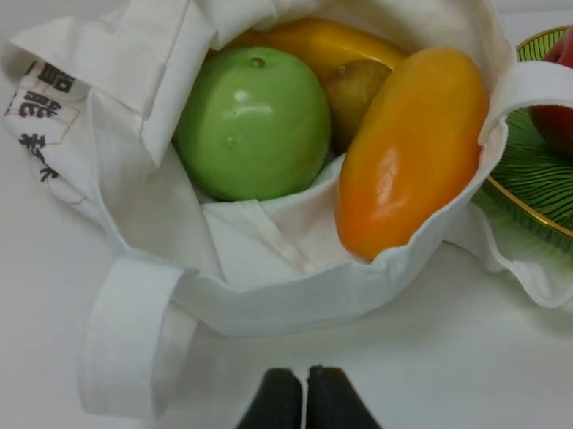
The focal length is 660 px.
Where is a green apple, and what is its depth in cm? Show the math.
Pixel: (252, 128)
Endpoints: (252, 47), (252, 199)
Span in the image = 199 - 47 = 152 px
Real span ~ 7.4 cm
Distance from the camera = focal length * real span / span in the image = 660 * 7.4 / 152 = 32.1 cm
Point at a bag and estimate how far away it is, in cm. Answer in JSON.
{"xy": [239, 267], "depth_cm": 31.9}
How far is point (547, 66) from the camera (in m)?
0.262
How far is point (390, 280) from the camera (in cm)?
26.6
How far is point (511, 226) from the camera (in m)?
0.356
